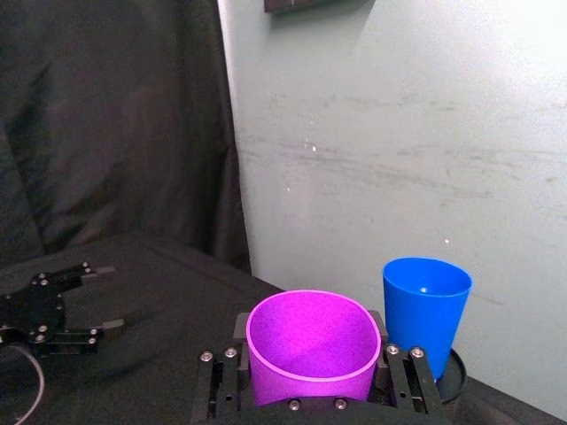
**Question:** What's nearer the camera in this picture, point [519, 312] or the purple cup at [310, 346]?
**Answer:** The nearer one is the purple cup at [310, 346].

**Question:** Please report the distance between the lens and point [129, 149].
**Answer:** 0.786 meters, roughly.

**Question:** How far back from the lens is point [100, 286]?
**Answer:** That's 0.603 meters.

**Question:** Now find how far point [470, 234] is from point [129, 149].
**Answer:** Looks like 0.723 meters.

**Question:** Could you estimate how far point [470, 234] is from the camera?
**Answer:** I'd estimate 0.612 meters.

